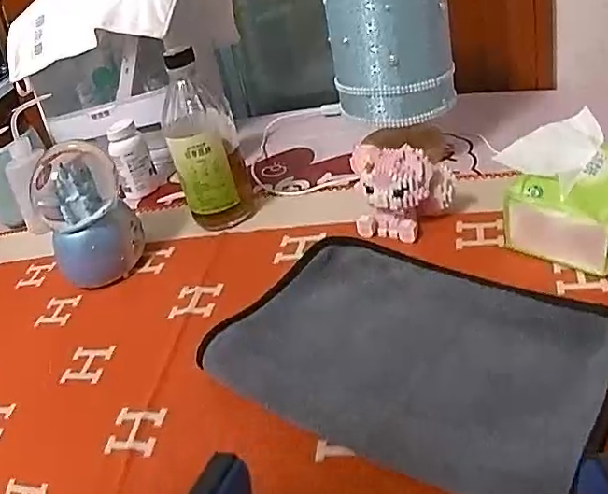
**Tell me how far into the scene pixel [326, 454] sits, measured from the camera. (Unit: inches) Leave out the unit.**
14.3

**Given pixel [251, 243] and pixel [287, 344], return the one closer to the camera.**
pixel [287, 344]

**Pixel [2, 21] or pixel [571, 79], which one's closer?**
pixel [571, 79]

